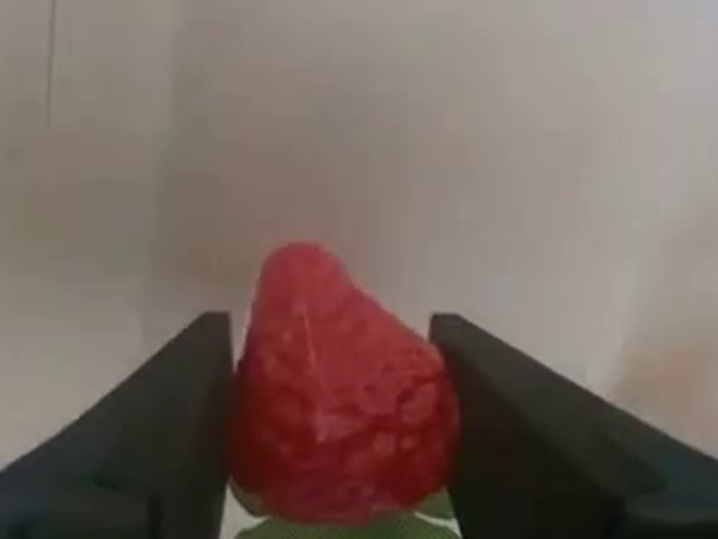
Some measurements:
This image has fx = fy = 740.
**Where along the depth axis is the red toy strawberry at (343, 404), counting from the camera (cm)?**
It's about 8.7 cm away.

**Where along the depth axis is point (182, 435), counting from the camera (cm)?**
It's about 7.5 cm away.

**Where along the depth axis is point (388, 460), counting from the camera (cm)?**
It's about 8.7 cm away.

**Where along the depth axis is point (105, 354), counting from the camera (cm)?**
It's about 11.9 cm away.

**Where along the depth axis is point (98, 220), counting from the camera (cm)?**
It's about 10.9 cm away.

